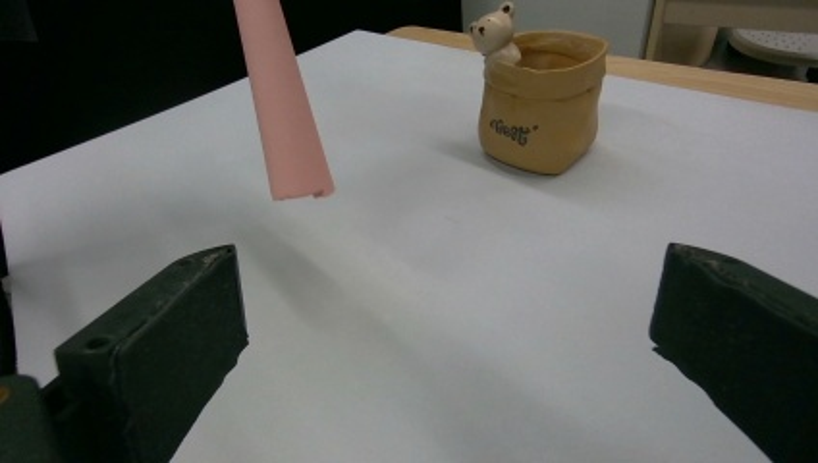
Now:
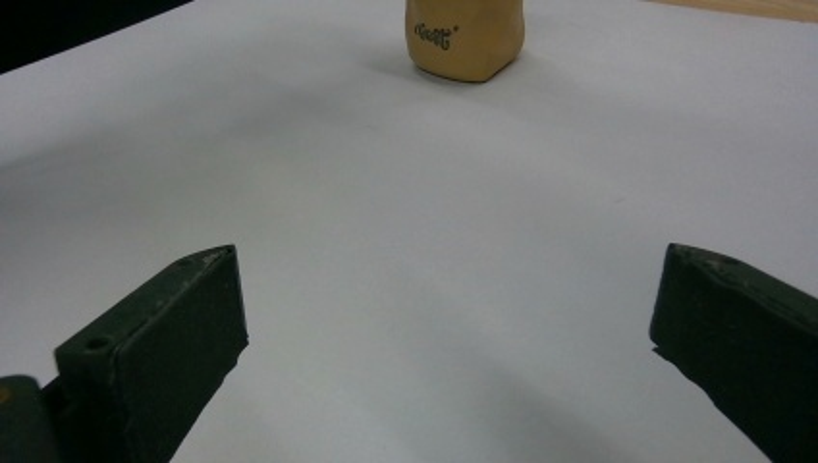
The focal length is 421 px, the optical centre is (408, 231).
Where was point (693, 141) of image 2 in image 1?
[790, 256]
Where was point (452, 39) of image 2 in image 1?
[530, 136]
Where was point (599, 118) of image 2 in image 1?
[682, 223]
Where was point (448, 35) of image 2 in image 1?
[526, 133]
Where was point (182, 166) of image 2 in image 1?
[262, 248]
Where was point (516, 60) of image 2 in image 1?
[588, 153]
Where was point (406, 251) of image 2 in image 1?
[501, 363]
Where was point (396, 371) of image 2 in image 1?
out of view
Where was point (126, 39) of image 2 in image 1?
[198, 107]
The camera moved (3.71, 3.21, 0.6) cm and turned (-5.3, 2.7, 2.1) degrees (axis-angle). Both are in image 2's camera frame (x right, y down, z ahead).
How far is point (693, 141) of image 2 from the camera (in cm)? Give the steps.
Match in image 1: (790, 256)
Lens distortion: small
Without the rotation = (790, 256) rotated by (5.3, -2.7, -2.1) degrees = (755, 204)
Parallax in y = 204 - 141 = 63 px
Pixels from centre = 204 - 231 = -27 px
Depth = (focal length × move down - pixels from centre × move ahead) / parallax = (421 × 3.21 - (-27) × 0.6) / 63 = (1351.41 - (-16.2)) / 63 = 1367.61 / 63 = 21.7 cm
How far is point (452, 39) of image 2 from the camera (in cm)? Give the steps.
Match in image 1: (530, 136)
Lens distortion: small
Without the rotation = (530, 136) rotated by (5.3, -2.7, -2.1) degrees = (507, 91)
Parallax in x = 507 - 452 = 55 px
Pixels from centre = 507 - 408 = 99 px
Depth = (focal length × move right - pixels from centre × move ahead) / parallax = (421 × 3.71 - 99 × 0.6) / 55 = (1561.91 - 59.4) / 55 = 1502.51 / 55 = 27.3 cm
